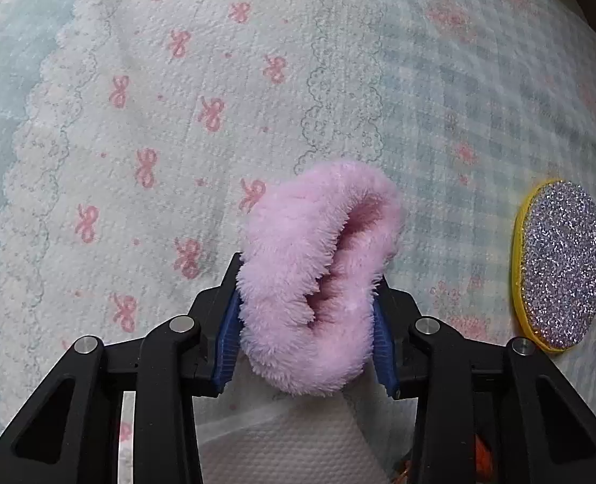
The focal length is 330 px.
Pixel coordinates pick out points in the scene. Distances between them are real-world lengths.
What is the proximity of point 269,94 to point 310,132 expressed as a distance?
0.026 m

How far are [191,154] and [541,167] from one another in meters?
0.211

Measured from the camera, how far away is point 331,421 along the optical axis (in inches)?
5.08

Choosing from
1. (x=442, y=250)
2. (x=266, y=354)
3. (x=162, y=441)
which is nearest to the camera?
(x=162, y=441)

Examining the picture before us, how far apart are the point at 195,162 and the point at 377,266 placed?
8.1cm

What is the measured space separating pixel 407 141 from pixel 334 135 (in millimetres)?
38

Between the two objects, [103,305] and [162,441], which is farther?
[103,305]

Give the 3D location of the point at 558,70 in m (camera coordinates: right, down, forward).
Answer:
(0.239, -0.142, 0.198)

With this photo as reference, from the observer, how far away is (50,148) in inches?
4.39

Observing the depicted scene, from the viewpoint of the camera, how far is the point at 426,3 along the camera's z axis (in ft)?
0.545

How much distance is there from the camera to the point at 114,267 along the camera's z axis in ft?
0.381

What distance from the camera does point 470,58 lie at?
0.552 feet

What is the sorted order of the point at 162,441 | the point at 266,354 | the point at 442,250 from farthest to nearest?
the point at 442,250 > the point at 266,354 > the point at 162,441

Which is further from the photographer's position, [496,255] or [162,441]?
[496,255]

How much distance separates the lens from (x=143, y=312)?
11.8 centimetres

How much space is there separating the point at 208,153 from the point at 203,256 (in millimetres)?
42

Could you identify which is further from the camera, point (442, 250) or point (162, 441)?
point (442, 250)

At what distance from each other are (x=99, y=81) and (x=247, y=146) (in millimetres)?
79

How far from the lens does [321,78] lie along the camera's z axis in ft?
0.468

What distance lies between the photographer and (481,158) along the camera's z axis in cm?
16.0

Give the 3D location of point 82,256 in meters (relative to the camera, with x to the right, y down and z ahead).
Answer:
(-0.086, 0.010, 0.113)

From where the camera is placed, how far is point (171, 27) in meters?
0.128

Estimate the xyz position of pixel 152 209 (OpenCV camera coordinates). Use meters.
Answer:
(-0.058, -0.011, 0.121)
